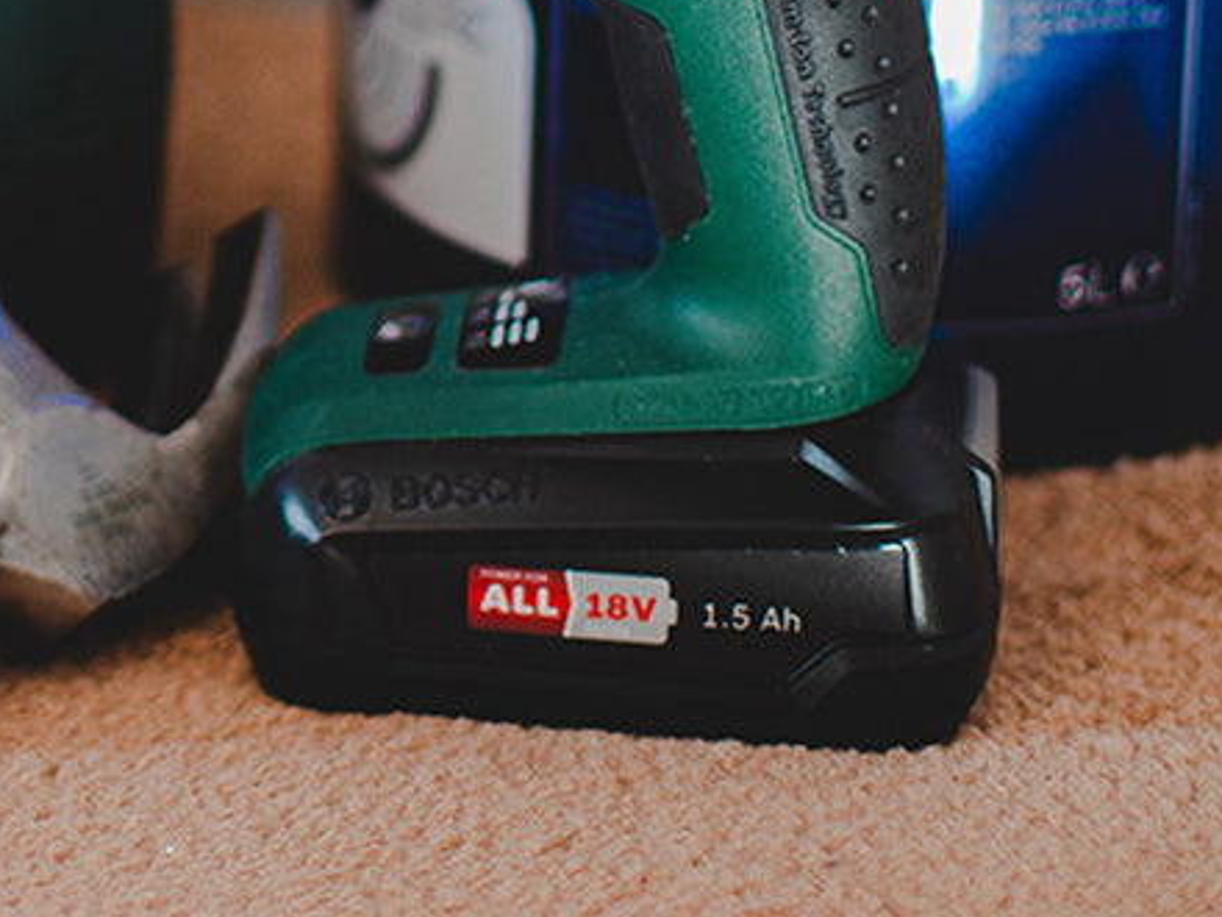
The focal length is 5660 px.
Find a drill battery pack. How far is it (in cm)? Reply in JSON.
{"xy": [645, 573], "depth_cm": 79.1}
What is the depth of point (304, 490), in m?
0.81
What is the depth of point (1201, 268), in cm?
88.4
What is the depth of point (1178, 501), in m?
0.88
